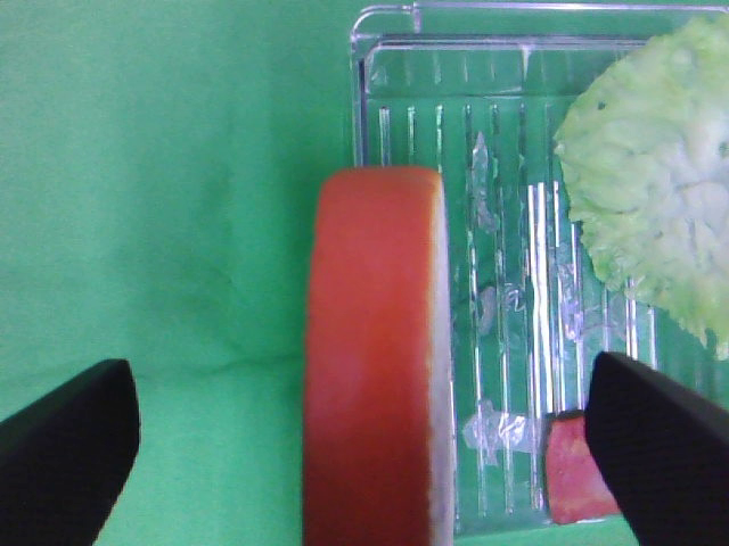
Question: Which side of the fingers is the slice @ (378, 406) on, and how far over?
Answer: Right by 0.2 centimeters

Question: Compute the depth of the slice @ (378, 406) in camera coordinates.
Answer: 8.8 centimeters

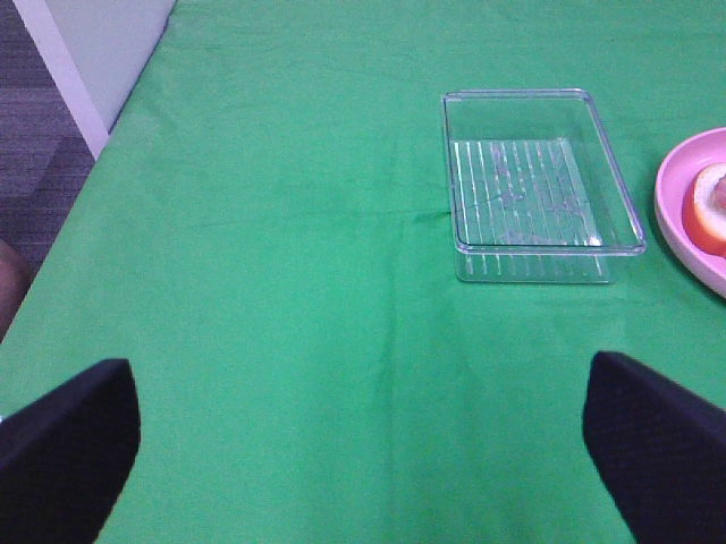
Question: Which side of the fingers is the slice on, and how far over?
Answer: Right by 28.2 centimeters

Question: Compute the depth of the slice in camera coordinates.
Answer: 45.5 centimeters

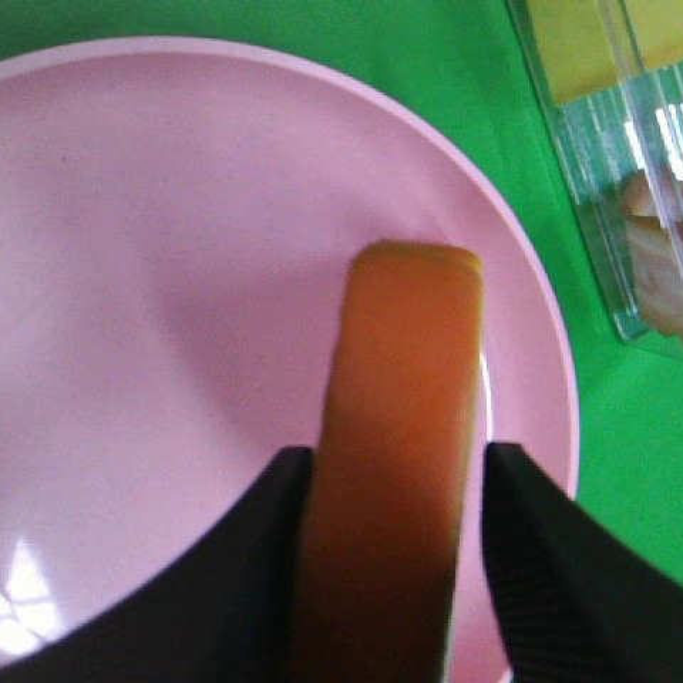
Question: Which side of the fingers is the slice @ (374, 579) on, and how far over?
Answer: Left by 0.3 centimeters

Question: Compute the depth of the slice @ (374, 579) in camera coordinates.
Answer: 9.4 centimeters

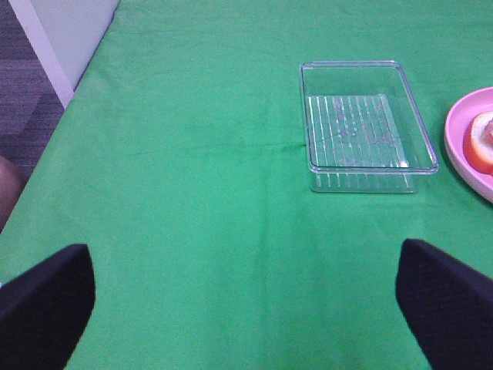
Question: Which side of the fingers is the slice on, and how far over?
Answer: Right by 28.2 centimeters

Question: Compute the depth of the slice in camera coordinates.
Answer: 45.6 centimeters

